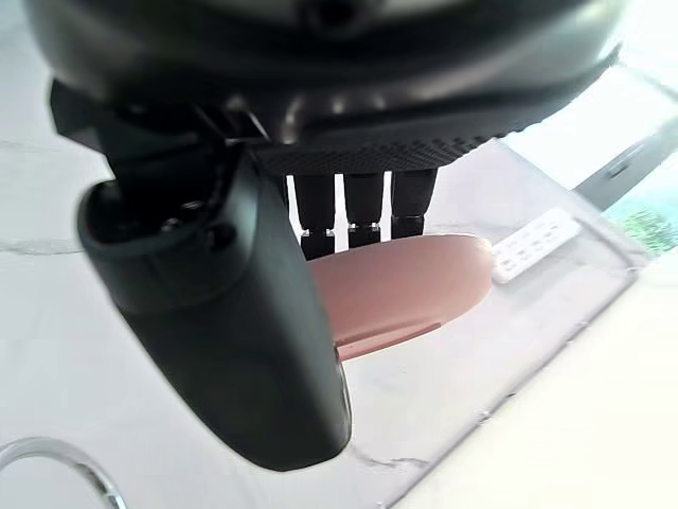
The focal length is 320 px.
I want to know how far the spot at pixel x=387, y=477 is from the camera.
46.2 cm
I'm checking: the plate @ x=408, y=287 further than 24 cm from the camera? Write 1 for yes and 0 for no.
0
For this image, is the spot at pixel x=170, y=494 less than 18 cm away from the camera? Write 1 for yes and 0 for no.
0
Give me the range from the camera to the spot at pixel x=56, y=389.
51.5 cm
